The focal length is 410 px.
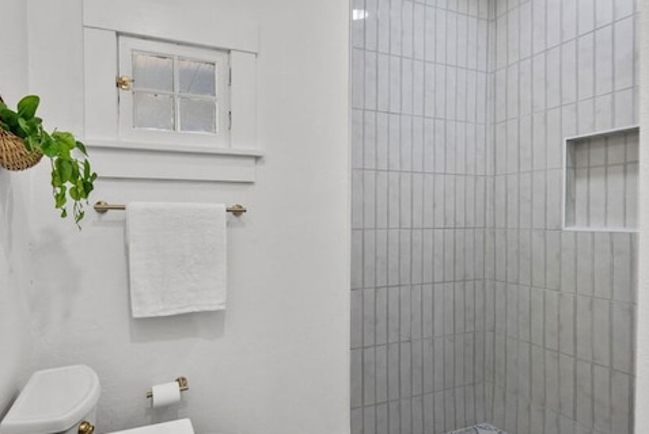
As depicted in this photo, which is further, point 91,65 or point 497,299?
point 497,299

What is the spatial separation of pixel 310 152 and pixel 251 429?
125cm

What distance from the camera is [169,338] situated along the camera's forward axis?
159 cm

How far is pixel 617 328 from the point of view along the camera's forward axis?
1.84 meters

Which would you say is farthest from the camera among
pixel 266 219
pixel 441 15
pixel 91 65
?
pixel 441 15

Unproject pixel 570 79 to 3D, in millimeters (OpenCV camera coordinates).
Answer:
(1137, -644, 1998)

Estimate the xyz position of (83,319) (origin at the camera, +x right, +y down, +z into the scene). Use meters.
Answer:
(-0.90, 0.38, 1.45)

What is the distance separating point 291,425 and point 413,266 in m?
0.97

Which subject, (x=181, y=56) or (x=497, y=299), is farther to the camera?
(x=497, y=299)

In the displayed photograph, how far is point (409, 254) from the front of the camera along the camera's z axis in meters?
2.16

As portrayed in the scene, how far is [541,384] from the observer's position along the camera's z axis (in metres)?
2.14

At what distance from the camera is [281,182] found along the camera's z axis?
71.3 inches

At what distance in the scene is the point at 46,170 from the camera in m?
1.39

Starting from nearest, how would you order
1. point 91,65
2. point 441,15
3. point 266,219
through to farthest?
point 91,65 < point 266,219 < point 441,15

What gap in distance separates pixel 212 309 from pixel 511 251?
1.60m

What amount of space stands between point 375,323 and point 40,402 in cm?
144

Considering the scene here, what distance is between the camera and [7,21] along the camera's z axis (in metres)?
1.12

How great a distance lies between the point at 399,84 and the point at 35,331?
6.32ft

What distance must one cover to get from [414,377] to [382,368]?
0.22 meters

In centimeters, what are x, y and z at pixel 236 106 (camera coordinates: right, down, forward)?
(-38, -47, 169)

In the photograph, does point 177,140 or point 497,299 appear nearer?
point 177,140

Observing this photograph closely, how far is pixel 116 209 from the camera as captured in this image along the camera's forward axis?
1.47m

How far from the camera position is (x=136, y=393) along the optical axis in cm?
153
